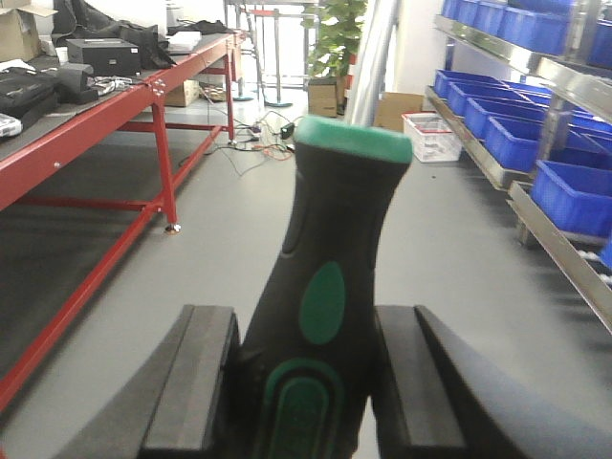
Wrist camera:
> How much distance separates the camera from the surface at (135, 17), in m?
I'd say 2.637m.
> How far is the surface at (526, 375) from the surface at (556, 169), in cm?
86.9cm
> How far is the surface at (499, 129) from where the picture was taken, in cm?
Around 235.4cm.
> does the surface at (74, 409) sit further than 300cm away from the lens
No.
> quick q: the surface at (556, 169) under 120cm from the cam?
No.
